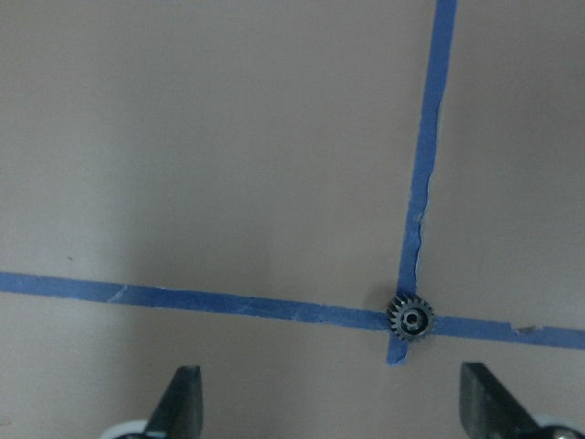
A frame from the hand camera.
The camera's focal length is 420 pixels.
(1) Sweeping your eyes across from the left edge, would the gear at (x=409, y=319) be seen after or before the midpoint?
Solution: after
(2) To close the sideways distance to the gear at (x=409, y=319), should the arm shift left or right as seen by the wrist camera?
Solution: right
